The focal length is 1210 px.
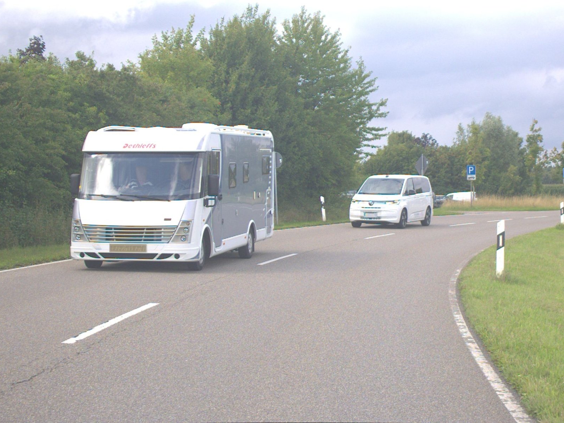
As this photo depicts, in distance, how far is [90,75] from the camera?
34.9 meters

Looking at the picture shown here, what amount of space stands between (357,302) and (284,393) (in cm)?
691

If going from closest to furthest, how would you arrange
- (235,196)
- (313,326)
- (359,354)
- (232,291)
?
(359,354)
(313,326)
(232,291)
(235,196)

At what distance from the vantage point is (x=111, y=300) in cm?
1552

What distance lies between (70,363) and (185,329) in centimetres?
272

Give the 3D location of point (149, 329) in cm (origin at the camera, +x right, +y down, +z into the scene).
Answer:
(-138, 123, 1261)

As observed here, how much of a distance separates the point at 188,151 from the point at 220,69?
79.1ft

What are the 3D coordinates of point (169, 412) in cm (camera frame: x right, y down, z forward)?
(-76, 135, 816)

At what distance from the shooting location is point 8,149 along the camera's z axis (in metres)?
28.2

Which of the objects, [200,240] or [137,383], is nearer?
[137,383]

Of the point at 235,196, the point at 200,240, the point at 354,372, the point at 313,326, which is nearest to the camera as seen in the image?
the point at 354,372

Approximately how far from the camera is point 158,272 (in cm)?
2048

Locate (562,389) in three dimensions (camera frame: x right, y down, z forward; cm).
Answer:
(210, 132, 903)

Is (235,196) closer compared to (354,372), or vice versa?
(354,372)

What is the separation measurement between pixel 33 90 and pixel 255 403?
2326 centimetres

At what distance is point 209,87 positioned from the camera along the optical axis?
43.9 metres

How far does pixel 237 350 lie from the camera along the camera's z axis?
1121cm

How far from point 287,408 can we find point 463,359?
10.2ft

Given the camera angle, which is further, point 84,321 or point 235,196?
point 235,196

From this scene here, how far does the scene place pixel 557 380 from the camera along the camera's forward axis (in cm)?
948

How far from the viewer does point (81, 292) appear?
16529 millimetres

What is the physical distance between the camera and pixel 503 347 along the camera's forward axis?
11.4 m

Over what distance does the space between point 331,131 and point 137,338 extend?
43850mm
